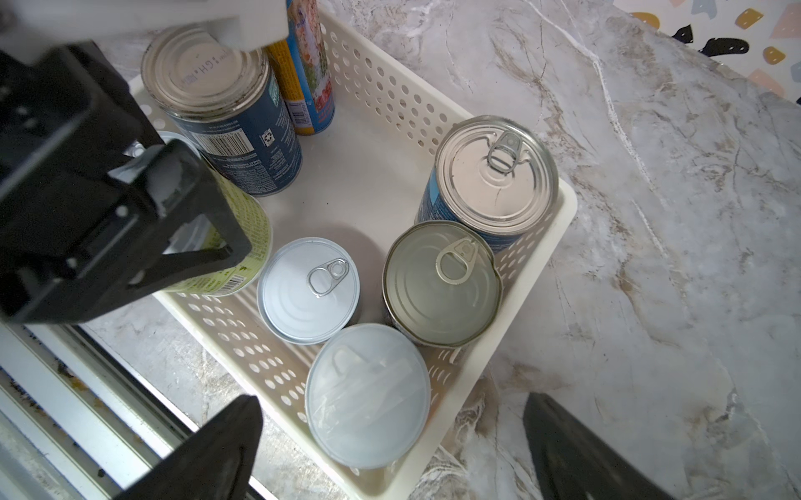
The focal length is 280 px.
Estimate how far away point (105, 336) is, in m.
0.247
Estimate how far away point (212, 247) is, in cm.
14.9
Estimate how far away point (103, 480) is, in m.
0.220
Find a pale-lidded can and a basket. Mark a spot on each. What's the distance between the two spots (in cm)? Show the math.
Pale-lidded can: pixel (443, 288), depth ≈ 17.1 cm
Basket: pixel (351, 198), depth ≈ 29.7 cm
Offset in the image plane ≈ 10.4 cm
Depth offset = 29.7 − 17.1 = 12.6 cm
Total distance = √(offset in the image plane² + depth offset²) = √(10.4² + 12.6²) = 16.3 cm
